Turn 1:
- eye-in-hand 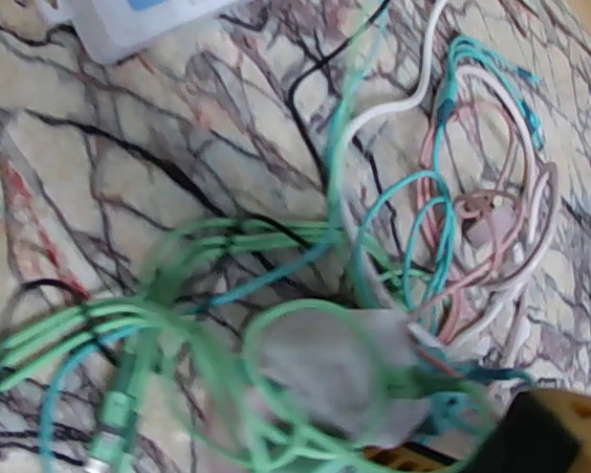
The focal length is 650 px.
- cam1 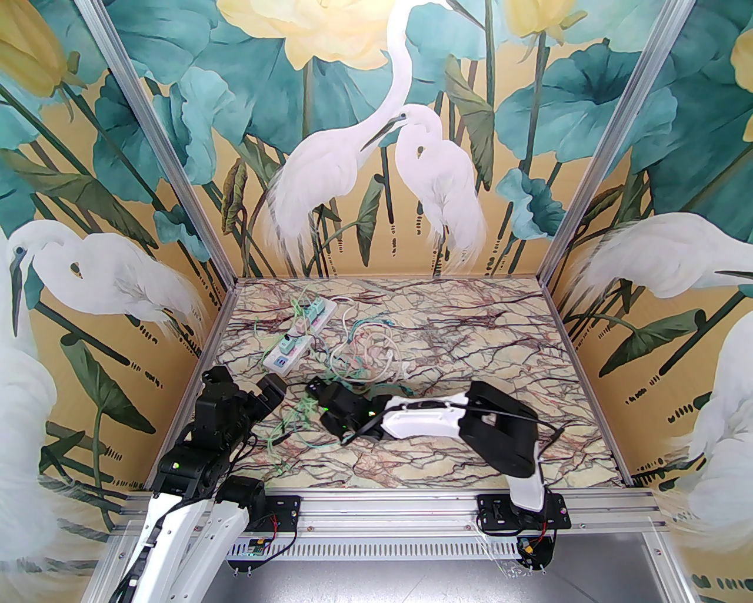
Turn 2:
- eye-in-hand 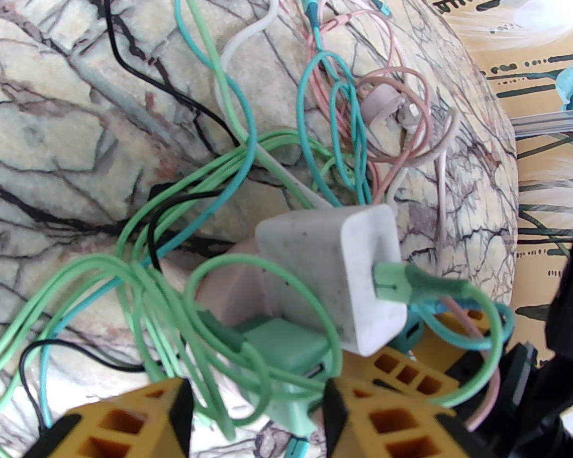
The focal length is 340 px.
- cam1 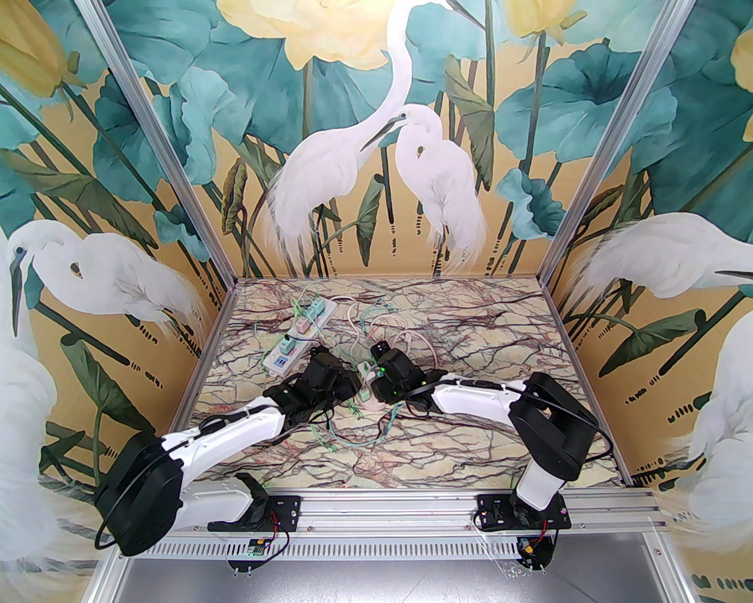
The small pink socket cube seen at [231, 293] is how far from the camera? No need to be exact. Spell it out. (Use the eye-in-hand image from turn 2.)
fourteen centimetres
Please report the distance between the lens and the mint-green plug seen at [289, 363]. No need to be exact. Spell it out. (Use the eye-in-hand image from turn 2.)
eleven centimetres
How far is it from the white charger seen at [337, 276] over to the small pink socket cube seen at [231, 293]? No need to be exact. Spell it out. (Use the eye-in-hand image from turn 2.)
five centimetres
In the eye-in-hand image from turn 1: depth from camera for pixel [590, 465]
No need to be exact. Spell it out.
eight centimetres
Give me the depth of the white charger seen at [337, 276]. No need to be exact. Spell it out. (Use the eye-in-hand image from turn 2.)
eleven centimetres
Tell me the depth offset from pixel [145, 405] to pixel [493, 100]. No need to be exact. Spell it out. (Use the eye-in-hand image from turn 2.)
forty-five centimetres
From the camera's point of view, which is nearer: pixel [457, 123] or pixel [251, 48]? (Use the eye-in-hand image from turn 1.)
pixel [251, 48]
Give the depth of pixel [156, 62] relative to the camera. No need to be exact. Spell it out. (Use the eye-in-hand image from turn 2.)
fifteen centimetres
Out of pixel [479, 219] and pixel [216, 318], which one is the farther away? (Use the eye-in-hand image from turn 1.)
pixel [479, 219]
